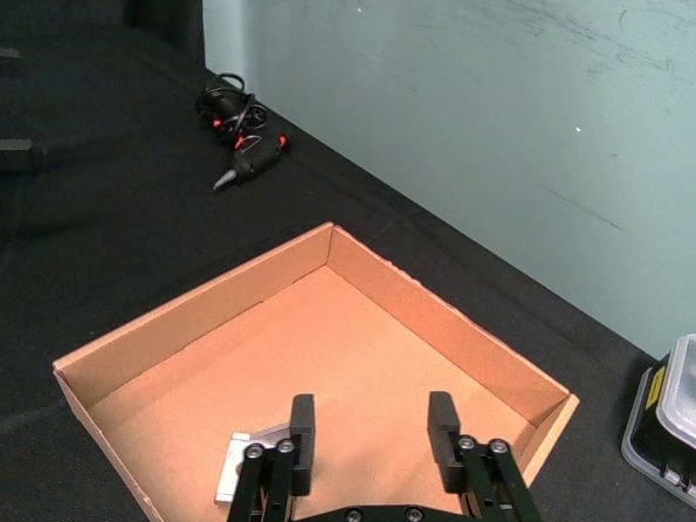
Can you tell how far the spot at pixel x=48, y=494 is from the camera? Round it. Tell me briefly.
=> It's roughly 8 inches from the lens.
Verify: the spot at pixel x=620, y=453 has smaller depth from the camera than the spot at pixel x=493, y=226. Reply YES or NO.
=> YES
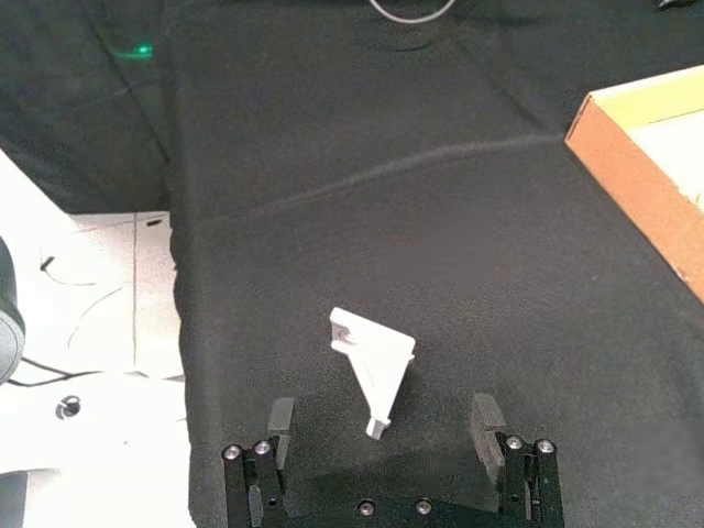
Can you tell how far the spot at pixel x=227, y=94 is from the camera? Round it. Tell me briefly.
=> It's roughly 13 inches from the lens.
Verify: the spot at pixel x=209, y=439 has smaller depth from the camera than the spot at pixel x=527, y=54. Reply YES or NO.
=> YES
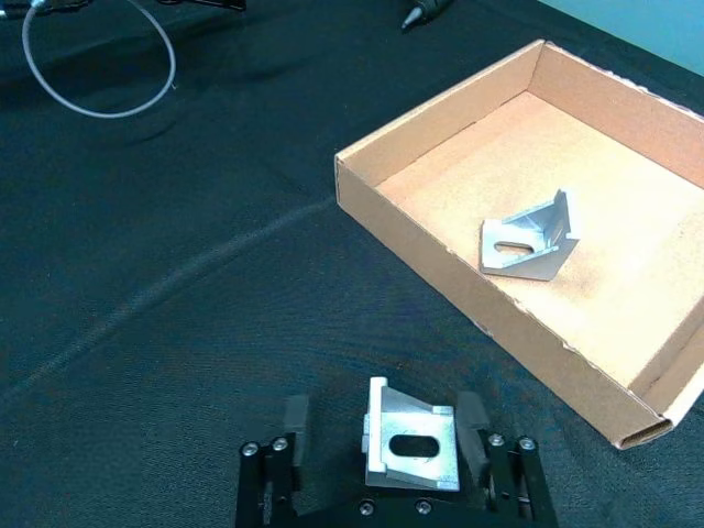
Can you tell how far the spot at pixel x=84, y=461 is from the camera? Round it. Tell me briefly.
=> It's roughly 7 inches from the lens.
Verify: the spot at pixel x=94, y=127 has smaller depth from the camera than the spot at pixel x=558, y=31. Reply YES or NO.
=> YES
